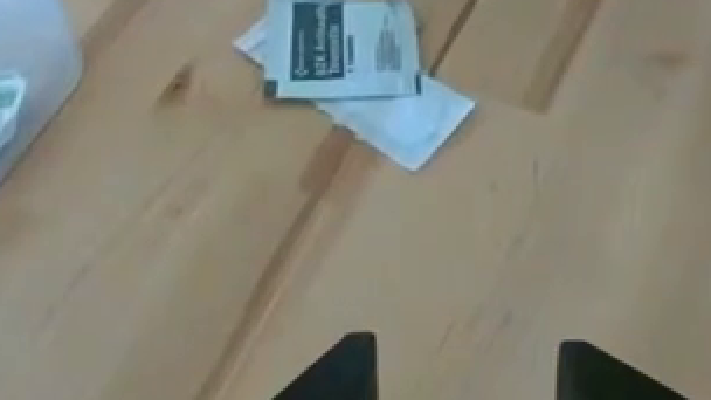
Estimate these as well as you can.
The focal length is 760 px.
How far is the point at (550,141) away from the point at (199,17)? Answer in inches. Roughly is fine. 6 inches
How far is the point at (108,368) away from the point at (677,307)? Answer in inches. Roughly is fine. 7 inches
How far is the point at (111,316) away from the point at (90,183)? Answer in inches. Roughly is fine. 2 inches
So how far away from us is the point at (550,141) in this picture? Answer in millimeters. 261 millimeters
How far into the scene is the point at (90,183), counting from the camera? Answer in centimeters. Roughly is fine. 27 centimeters
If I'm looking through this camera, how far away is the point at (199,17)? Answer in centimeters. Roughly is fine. 30 centimeters
